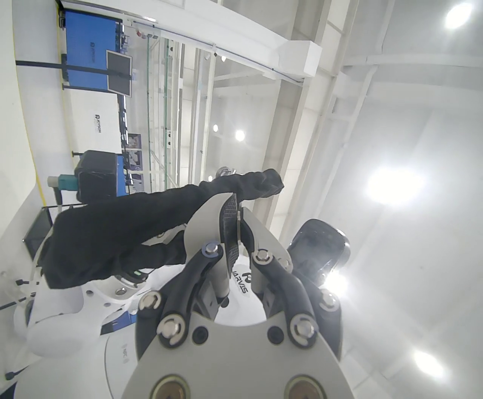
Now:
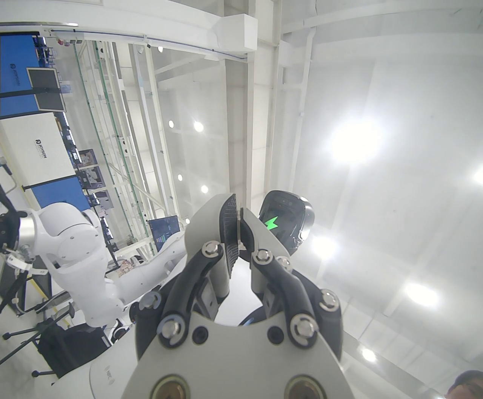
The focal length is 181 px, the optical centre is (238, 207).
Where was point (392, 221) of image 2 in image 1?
[416, 278]
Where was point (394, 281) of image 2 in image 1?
[402, 341]
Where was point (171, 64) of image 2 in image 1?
[229, 74]
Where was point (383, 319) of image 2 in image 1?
[380, 377]
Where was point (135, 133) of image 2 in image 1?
[181, 130]
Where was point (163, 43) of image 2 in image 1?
[228, 54]
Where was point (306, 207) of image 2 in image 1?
[345, 244]
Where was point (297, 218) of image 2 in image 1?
[334, 253]
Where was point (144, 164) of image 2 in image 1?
[181, 159]
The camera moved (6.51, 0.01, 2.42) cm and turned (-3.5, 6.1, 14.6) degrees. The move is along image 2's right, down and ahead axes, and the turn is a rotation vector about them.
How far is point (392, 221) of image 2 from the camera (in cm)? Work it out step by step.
Same point in image 1: (416, 278)
Lens distortion: too large to triangulate
Estimated depth ≈ 308.2 cm
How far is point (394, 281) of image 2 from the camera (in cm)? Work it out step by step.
Same point in image 1: (402, 341)
Lens distortion: too large to triangulate
Estimated depth ≈ 330.1 cm
